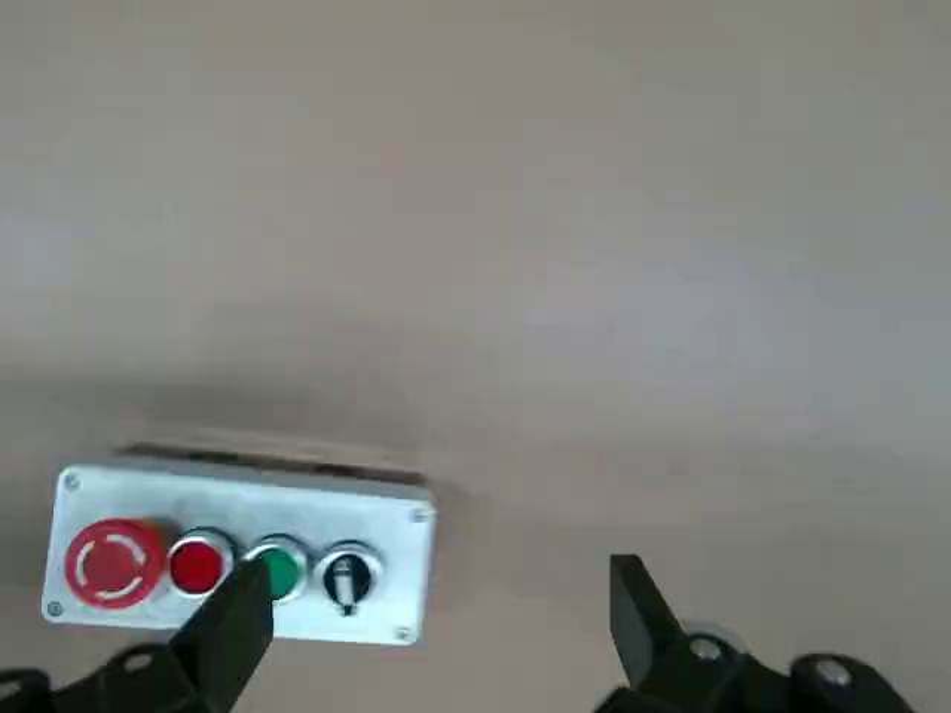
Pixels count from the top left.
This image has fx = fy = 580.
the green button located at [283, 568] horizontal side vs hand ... left
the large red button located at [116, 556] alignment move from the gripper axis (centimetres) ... left: 14.5; down: 3.9
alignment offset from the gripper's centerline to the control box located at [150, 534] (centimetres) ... left: 13.4; down: 3.2
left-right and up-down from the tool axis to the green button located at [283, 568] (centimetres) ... left: 7.9; down: 5.0
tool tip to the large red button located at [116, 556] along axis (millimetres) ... 82
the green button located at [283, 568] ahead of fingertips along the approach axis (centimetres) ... 9.4
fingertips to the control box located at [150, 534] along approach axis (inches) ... 3.5
